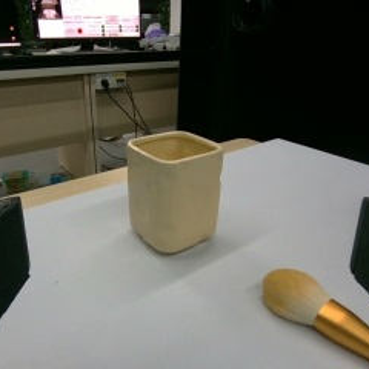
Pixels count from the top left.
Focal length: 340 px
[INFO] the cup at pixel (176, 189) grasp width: 4 in
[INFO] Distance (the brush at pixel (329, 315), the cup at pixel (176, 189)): 6 in
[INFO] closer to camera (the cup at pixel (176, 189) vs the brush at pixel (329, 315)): The brush
